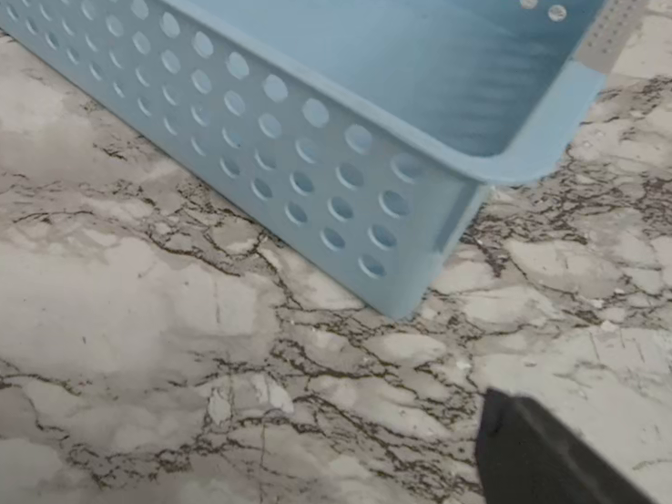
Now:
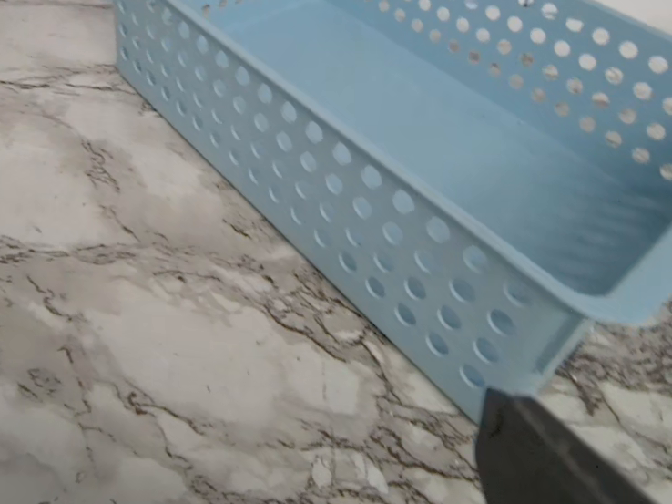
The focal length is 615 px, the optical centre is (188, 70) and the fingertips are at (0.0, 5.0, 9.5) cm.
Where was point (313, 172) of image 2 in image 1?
[178, 73]
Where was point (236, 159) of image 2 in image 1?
[98, 74]
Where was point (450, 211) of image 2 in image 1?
[326, 90]
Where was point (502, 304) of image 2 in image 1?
[392, 184]
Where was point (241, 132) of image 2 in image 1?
[97, 41]
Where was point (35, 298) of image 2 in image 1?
out of view
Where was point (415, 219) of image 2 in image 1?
[291, 105]
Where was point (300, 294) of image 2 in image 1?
[185, 212]
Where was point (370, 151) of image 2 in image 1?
[232, 36]
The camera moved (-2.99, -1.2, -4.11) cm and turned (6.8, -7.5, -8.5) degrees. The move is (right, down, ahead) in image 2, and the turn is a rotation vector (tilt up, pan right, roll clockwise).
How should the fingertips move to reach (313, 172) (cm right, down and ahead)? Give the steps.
In image 1: (178, 73)
Lens distortion: small
With the camera's turn undone = (178, 73) rotated by (-6.8, 7.5, 8.5) degrees = (253, 151)
Shift in x = 253 - 313 = -60 px
Pixels from centre = 253 - 188 = 65 px
Depth = (focal length · move right - pixels from centre · move ahead) / shift = (615 · (-2.99) - 65 · (-4.11)) / (-60) = (-1838.85 - (-267.15)) / (-60) = -1571.7 / (-60) = 26.2 cm
Right of the camera ≈ 5.3 cm
Down from the camera ≈ 4.1 cm
From the fingertips = (right, down, depth) - fingertips = (5.3, 4.1, 26.2) - (0.0, 5.0, 9.5) = (5.3, -0.9, 16.7) cm
Is that point where the fingertips would close? no
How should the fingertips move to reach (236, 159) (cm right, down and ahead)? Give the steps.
In image 1: (98, 74)
Lens distortion: small
With the camera's turn undone = (98, 74) rotated by (-6.8, 7.5, 8.5) degrees = (174, 139)
Shift in x = 174 - 236 = -62 px
Pixels from centre = 174 - 188 = -14 px
Depth = (focal length · move right - pixels from centre · move ahead) / shift = (615 · (-2.99) - (-14) · (-4.11)) / (-62) = (-1838.85 - 57.54) / (-62) = -1896.39 / (-62) = 30.6 cm
Right of the camera ≈ 2.4 cm
Down from the camera ≈ 4.2 cm
From the fingertips = (right, down, depth) - fingertips = (2.4, 4.2, 30.6) - (0.0, 5.0, 9.5) = (2.4, -0.8, 21.1) cm
Is that point where the fingertips would close? no
